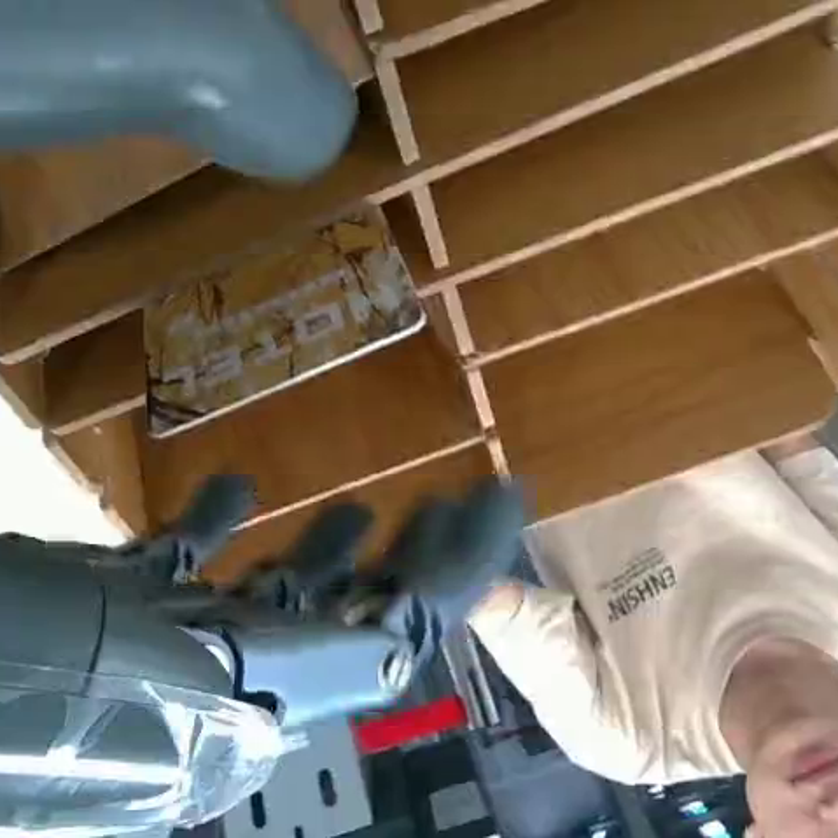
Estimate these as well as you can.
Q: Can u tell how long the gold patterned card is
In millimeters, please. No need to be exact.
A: 54 millimeters
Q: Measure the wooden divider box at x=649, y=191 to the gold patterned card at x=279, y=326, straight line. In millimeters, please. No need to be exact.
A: 88 millimeters
